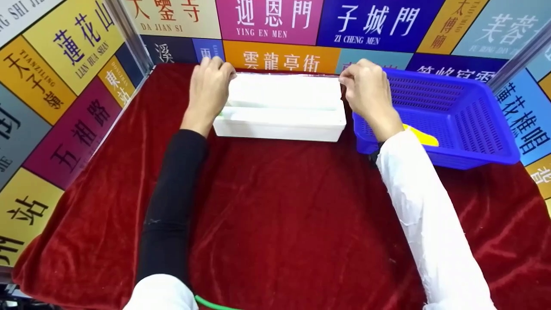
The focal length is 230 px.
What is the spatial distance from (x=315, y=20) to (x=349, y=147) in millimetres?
384

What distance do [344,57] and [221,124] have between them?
46.9 cm

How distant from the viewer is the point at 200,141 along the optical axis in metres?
0.426

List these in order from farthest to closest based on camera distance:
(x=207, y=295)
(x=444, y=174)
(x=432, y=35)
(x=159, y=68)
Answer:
(x=159, y=68) → (x=432, y=35) → (x=444, y=174) → (x=207, y=295)

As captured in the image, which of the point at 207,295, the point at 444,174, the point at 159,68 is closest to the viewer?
the point at 207,295

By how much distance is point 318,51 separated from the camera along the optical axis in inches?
29.02

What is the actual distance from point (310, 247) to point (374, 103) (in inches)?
12.13

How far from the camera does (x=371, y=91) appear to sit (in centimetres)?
41.4

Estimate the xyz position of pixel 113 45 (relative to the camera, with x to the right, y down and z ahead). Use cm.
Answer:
(-47.5, -34.2, 68.8)

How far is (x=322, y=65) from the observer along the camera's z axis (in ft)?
2.520

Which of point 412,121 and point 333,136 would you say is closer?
point 333,136

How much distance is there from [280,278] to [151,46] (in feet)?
2.699

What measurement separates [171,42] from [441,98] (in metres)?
0.857

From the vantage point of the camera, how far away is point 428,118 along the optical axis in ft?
2.173

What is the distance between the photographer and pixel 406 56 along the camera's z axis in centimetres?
71.9

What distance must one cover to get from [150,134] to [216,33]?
378 millimetres

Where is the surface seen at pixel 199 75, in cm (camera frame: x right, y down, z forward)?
(-13.8, -16.2, 44.2)

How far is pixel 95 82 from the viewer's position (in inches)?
25.23

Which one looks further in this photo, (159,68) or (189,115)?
(159,68)

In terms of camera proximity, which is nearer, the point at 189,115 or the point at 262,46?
the point at 189,115

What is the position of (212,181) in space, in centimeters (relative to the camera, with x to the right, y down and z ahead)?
(-14.1, 5.5, 55.3)

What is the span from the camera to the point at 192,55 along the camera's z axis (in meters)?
0.789

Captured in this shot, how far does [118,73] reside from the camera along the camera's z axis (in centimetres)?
72.0
